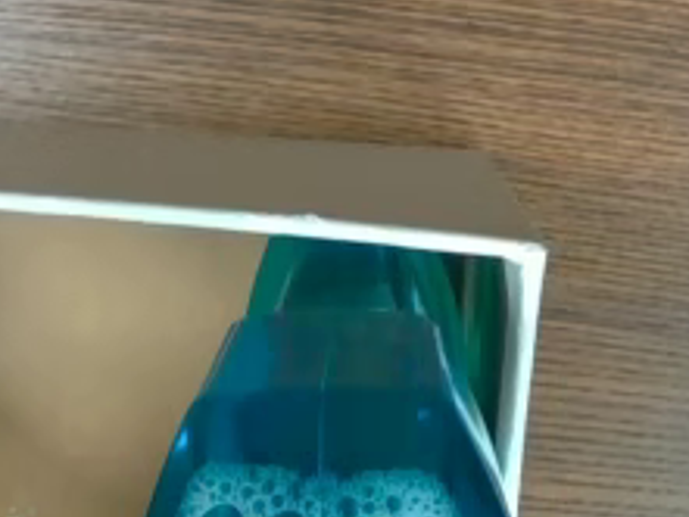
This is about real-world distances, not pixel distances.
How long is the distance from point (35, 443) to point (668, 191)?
0.538 ft

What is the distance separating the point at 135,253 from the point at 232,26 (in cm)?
5.7

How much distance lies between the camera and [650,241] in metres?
0.232

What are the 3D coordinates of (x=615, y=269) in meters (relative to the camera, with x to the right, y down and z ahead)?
(0.063, 0.003, 0.233)

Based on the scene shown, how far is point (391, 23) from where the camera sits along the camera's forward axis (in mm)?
225

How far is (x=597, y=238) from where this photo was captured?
0.232 m

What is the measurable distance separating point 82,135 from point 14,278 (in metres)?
0.046

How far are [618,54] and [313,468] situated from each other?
17.1 cm

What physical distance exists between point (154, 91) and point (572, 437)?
128 millimetres

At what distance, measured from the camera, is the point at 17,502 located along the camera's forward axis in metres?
0.255

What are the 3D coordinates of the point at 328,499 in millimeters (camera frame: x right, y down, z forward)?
(-1, 18, 75)

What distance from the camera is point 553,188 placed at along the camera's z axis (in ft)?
0.755

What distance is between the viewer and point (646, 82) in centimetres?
22.4

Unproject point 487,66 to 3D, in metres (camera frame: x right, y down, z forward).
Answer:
(0.032, -0.042, 0.226)

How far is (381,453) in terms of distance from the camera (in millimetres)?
77

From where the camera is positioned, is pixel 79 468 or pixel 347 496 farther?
pixel 79 468

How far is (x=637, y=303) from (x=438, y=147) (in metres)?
0.059

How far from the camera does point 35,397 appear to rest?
248 mm

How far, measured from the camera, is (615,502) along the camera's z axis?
245mm
